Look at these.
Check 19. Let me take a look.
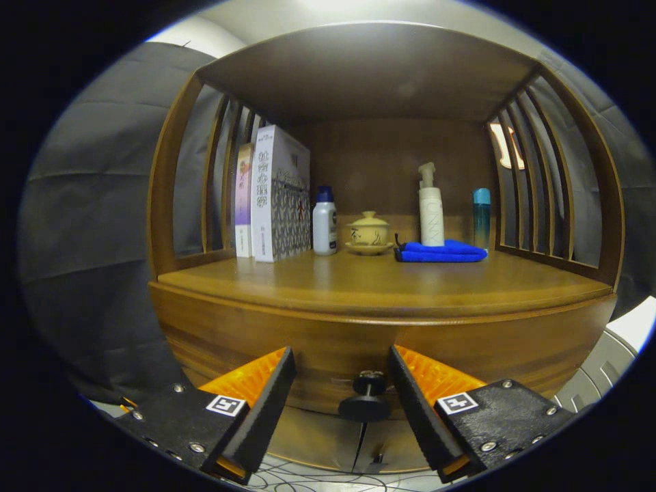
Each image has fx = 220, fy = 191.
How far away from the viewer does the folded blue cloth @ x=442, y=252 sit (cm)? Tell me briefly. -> About 29.9 cm.
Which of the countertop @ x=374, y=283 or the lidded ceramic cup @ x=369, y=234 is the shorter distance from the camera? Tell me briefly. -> It's the countertop.
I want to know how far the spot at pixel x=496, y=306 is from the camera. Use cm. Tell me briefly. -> Maybe 12.5 cm.
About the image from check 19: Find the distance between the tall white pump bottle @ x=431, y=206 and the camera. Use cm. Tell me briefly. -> Close to 37.1 cm.
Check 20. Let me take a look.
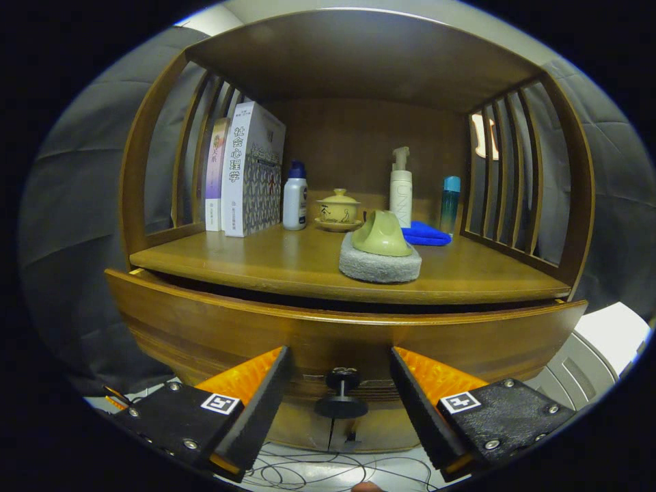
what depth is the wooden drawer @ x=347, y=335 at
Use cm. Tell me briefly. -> Roughly 12.9 cm.
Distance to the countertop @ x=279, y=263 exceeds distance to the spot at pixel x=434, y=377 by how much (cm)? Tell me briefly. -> Depth difference is 12.4 cm.
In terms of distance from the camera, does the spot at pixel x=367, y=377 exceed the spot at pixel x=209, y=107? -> No.
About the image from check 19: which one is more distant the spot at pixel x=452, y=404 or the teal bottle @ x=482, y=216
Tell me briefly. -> Farther: the teal bottle @ x=482, y=216
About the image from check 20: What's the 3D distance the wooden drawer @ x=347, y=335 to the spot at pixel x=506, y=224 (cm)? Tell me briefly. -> About 36.7 cm, straight-line.
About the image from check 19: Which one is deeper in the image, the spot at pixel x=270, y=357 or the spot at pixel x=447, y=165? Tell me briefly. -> The spot at pixel x=447, y=165 is farther.
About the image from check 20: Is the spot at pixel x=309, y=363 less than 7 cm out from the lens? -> No.
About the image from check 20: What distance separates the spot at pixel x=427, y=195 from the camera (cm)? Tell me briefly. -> I'd say 46.5 cm.
